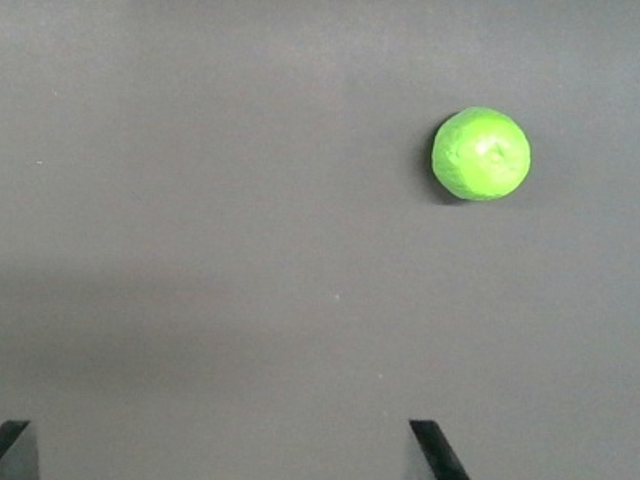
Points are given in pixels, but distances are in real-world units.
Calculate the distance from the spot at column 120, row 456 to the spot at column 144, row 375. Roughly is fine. roughly 88 millimeters
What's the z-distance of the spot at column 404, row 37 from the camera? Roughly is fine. Somewhere near 542 millimeters.
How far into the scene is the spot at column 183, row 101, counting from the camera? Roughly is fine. Depth: 533 millimeters.
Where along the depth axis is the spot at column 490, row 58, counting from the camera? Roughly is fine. Looks like 554 millimeters.
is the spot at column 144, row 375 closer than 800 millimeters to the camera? Yes
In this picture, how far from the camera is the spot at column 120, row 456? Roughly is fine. The camera is 596 millimeters from the spot at column 120, row 456.
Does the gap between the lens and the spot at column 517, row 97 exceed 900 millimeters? No
